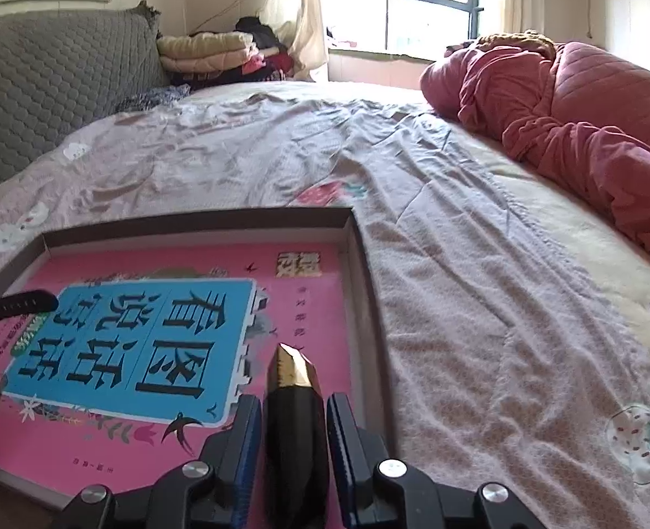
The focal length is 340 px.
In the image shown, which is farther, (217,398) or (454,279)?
(454,279)

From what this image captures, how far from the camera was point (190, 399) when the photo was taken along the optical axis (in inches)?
5.66

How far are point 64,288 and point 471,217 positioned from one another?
390mm

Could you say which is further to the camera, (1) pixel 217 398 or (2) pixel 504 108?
(2) pixel 504 108

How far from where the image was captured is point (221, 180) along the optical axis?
382 millimetres

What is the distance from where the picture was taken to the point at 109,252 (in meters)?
0.260

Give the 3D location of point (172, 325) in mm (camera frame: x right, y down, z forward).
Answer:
(-91, 34, 186)

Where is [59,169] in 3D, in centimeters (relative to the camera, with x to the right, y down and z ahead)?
(-49.2, -20.5, 48.5)

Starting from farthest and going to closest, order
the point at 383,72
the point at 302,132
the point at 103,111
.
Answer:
the point at 383,72, the point at 103,111, the point at 302,132

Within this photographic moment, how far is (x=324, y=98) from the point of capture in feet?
2.851

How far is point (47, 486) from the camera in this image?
0.091 meters

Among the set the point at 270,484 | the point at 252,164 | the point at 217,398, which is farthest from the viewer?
the point at 252,164

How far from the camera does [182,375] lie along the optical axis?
0.156 m

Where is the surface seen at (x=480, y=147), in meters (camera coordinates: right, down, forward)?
(0.314, -0.246, 0.612)

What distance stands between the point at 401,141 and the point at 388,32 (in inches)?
120.88

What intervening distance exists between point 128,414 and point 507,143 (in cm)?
73.6

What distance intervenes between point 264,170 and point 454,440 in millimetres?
366

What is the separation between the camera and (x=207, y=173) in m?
0.409

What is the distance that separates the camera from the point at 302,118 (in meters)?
0.642

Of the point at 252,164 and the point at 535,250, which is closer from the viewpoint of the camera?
the point at 535,250

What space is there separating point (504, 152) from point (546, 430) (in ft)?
2.082

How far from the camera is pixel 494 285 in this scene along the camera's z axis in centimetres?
24.0

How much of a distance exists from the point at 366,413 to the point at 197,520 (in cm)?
9.6
